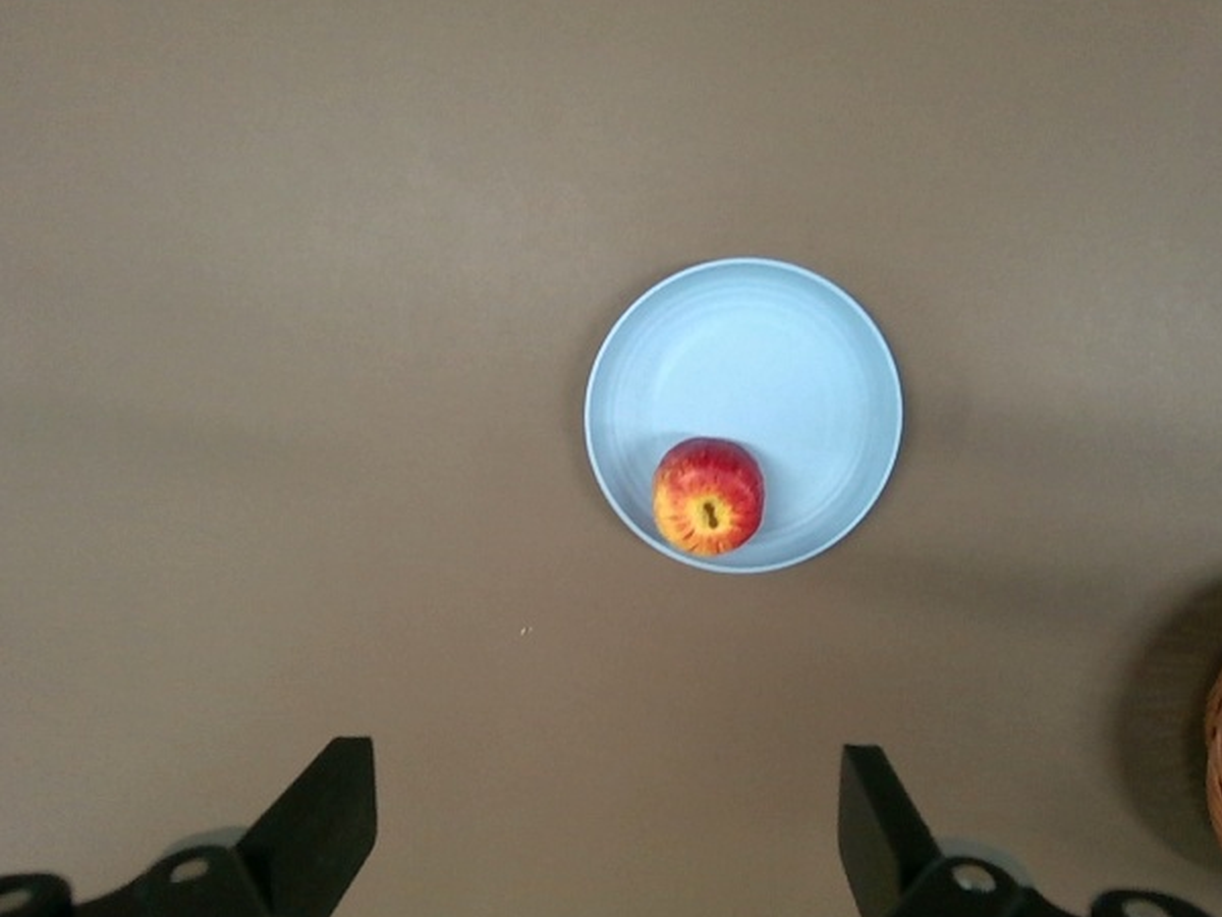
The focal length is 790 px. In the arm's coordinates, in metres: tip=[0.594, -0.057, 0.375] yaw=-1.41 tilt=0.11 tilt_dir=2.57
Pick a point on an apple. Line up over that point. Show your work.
Apple: pixel (707, 483)
Spot straight below the gripper: (680, 506)
Gap right in the picture ≈ 0.016 m
Gap up in the picture ≈ 0.014 m
Picture right, in the arm's axes = (cos(yaw), sin(yaw)) = (cos(-1.41), sin(-1.41)) = (0.160, -0.987)
Picture up, in the arm's axes = (-sin(yaw), cos(yaw)) = (0.987, 0.160)
Move = gap right · picture right + gap up · picture up = 0.016 · (0.160, -0.987) + 0.014 · (0.987, 0.160) = (0.016, -0.014) m
Goal = tip + move = (0.594, -0.057) + (0.016, -0.014) = (0.610, -0.071) m
Length of the move = √(0.016² + (-0.014)²) = 0.021 m
Lined up to begin with (within 0.02 m)? 0.021 ≥ 0.02, so no
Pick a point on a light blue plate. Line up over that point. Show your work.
Light blue plate: pixel (748, 351)
Spot straight below the gripper: (680, 506)
Gap right in the picture ≈ 0.042 m
Gap up in the picture ≈ 0.090 m
Picture right, in the arm's axes = (cos(yaw), sin(yaw)) = (cos(-1.41), sin(-1.41)) = (0.160, -0.987)
Picture up, in the arm's axes = (-sin(yaw), cos(yaw)) = (0.987, 0.160)
Move = gap right · picture right + gap up · picture up = 0.042 · (0.160, -0.987) + 0.090 · (0.987, 0.160) = (0.096, -0.027) m
Goal = tip + move = (0.594, -0.057) + (0.096, -0.027) = (0.690, -0.084) m
Length of the move = √(0.096² + (-0.027)²) = 0.100 m
Lined up to begin with (within 0.02 m)? 0.100 ≥ 0.02, so no
